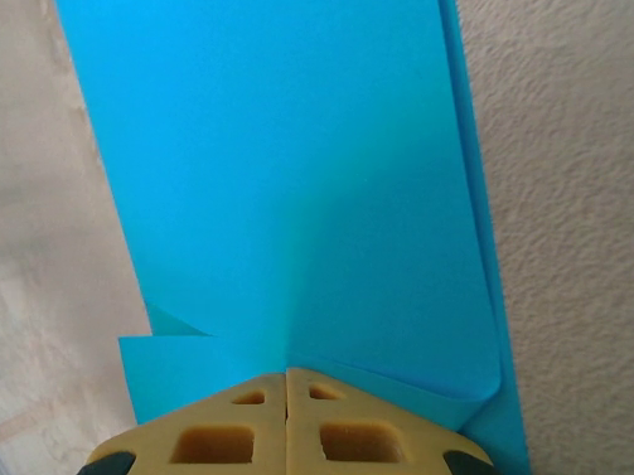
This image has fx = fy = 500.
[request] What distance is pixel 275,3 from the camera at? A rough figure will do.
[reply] 72 mm
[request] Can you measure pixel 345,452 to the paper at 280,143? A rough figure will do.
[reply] 48 mm
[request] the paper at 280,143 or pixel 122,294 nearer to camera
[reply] The paper at 280,143
